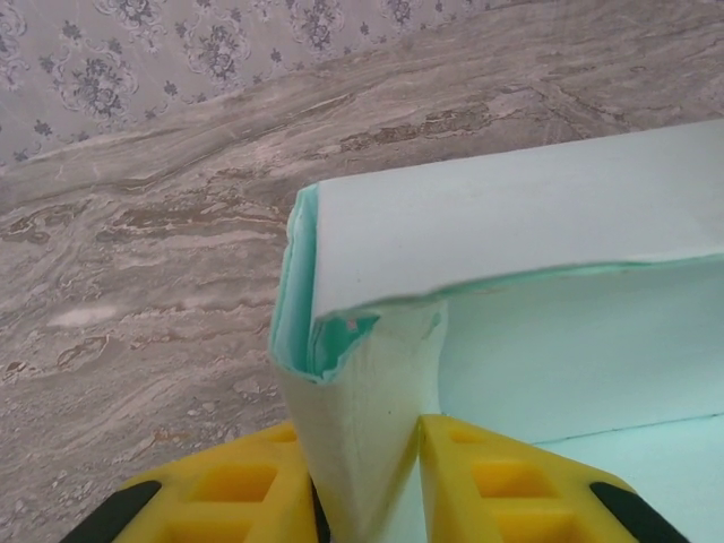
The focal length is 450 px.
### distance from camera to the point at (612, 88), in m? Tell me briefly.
The depth of the point at (612, 88) is 0.341 m.

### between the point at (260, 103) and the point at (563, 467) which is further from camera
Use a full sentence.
Seen from the camera, of the point at (260, 103) and the point at (563, 467) the further one is the point at (260, 103).

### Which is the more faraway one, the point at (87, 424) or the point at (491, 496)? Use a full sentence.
Checking the point at (87, 424) against the point at (491, 496), the farther from the camera turns out to be the point at (87, 424).

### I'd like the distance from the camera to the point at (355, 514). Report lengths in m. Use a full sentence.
In this image, the depth of the point at (355, 514) is roughly 0.066 m.

